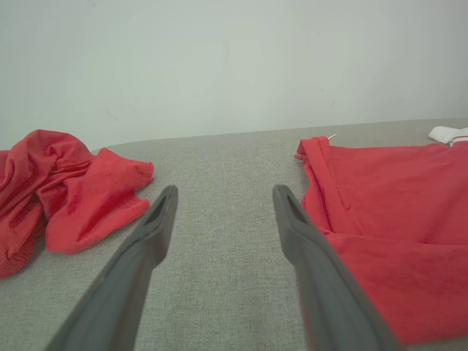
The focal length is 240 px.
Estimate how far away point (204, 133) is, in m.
0.651
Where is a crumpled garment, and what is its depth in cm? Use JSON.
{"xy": [32, 199], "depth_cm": 24.4}
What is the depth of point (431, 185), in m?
0.262
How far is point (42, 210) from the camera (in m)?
0.253
